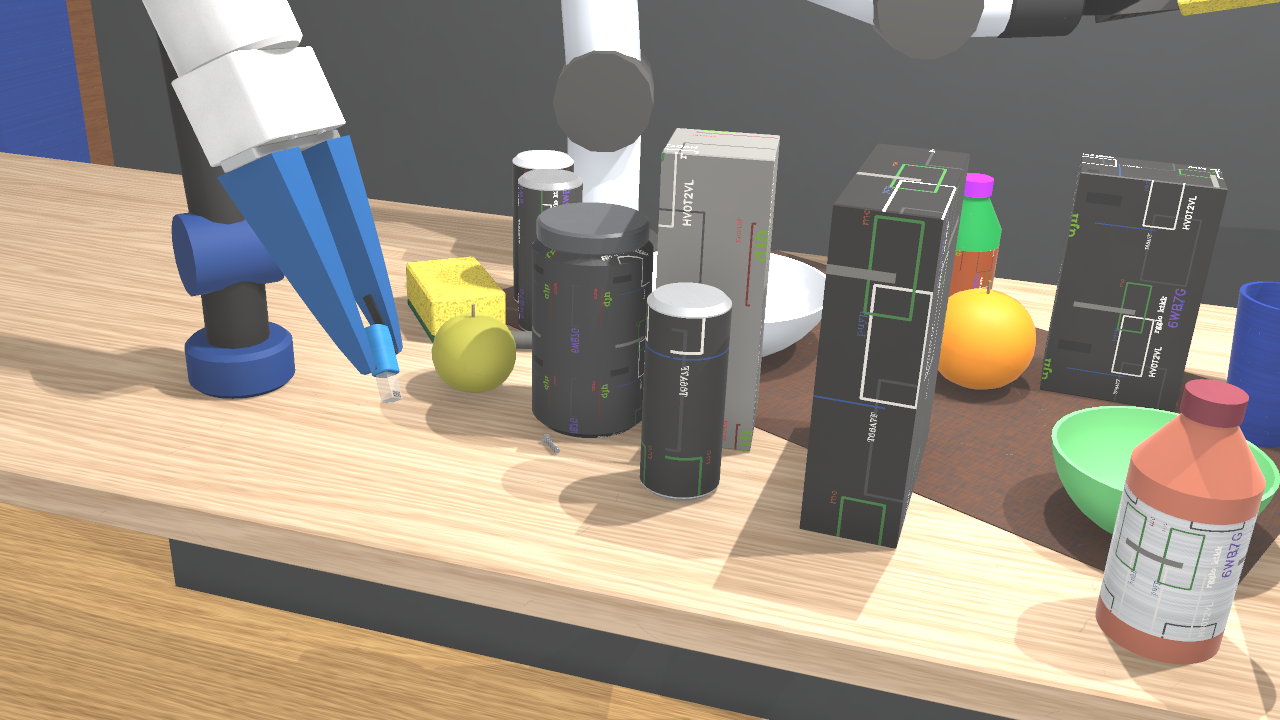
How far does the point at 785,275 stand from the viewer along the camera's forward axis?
1057 millimetres

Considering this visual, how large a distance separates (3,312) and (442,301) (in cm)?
38.4

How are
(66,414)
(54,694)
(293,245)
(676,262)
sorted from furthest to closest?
(54,694) → (66,414) → (676,262) → (293,245)

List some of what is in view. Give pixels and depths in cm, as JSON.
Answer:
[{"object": "sponge", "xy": [451, 291], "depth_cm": 99.8}, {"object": "box", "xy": [881, 340], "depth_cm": 68.4}]

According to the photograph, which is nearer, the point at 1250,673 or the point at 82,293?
the point at 1250,673

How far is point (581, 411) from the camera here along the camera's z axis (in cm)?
83.7

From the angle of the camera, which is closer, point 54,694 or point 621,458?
point 621,458

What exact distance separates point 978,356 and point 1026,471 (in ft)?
0.37

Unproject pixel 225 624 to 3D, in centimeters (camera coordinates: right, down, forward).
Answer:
(-69.8, 44.5, 201.8)

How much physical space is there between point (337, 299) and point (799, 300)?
20.09 inches

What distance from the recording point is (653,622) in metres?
0.68

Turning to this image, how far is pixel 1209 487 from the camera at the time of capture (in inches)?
23.63

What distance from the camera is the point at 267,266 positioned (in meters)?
0.87

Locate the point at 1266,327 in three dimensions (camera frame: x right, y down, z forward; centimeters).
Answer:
(43.7, -2.3, 83.8)

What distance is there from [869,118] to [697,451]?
818 millimetres

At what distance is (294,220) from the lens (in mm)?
603

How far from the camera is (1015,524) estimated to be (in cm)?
76.3

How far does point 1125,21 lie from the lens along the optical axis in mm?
1336
